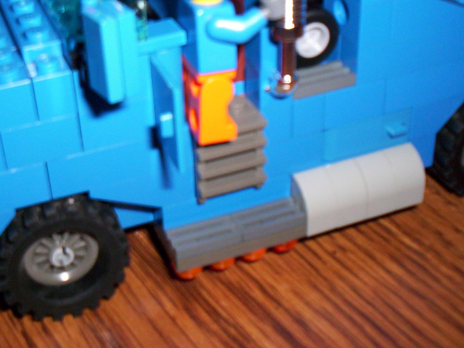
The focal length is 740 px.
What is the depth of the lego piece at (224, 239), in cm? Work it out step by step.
Edges: (167, 253), (305, 215)
Actual span ≈ 3.3 cm
Span in pixels = √((305 - 167)² + (253 - 215)²) = 143 px
Depth = focal length × actual span / span in pixels = 740 × 3.3 / 143 = 17.1 cm
